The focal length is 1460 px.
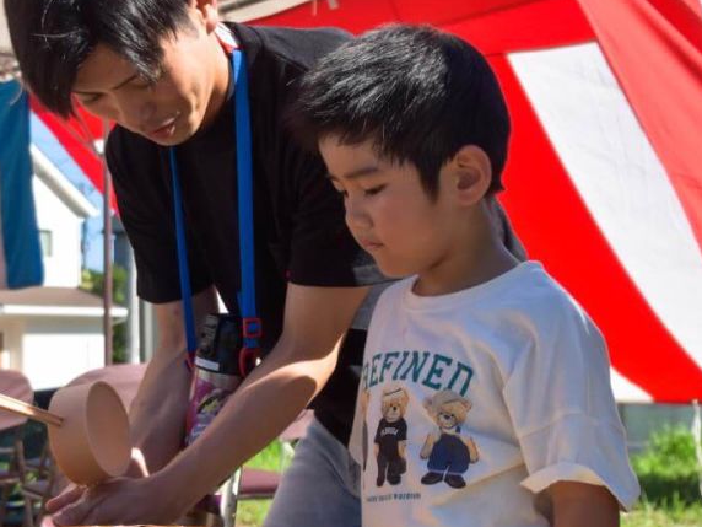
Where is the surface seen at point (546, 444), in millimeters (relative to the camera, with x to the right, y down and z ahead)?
(190, 176, 1451)

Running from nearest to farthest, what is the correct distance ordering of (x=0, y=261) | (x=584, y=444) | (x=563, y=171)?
(x=584, y=444) → (x=563, y=171) → (x=0, y=261)

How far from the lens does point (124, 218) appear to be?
2.06 metres

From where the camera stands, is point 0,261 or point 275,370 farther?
point 0,261

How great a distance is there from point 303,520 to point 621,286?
363 centimetres

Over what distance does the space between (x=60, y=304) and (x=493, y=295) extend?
30479 millimetres

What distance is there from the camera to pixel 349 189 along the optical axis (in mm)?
1597

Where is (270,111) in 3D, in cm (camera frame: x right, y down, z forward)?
(-10, -19, 181)

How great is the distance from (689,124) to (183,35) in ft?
5.54

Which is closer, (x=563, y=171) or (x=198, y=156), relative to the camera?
(x=198, y=156)

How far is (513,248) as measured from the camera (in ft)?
5.83

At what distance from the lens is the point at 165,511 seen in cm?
163

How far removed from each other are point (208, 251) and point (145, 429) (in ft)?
0.88

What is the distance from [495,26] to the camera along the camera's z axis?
4.92 metres

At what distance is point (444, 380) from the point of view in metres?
1.52

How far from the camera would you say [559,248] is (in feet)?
18.1

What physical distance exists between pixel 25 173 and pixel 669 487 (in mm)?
4906

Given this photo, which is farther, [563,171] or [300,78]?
[563,171]

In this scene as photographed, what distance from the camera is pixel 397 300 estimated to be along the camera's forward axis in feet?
5.52

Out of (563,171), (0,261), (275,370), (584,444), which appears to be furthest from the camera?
(0,261)

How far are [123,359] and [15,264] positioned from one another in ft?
55.2

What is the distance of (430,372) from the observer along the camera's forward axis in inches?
60.3

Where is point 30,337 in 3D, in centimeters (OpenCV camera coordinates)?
(-713, 165, 3197)
